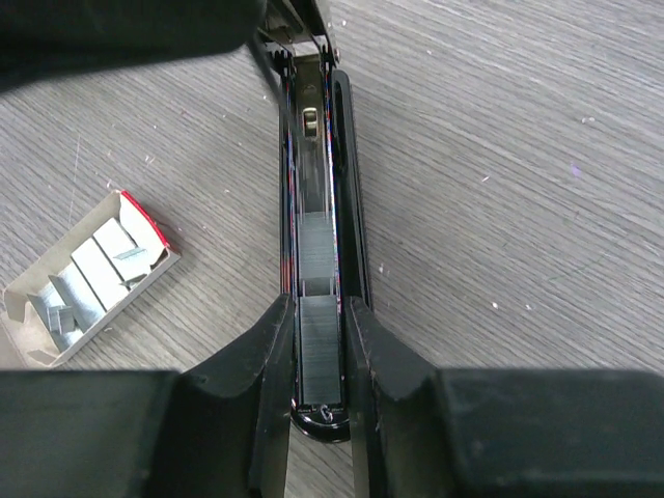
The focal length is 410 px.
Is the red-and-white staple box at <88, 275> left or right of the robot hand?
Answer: left
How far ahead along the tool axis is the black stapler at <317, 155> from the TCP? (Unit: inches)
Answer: 1.5 in
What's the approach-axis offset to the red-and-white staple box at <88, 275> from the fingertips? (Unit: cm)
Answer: 2.4 cm
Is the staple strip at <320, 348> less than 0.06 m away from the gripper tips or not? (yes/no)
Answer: yes
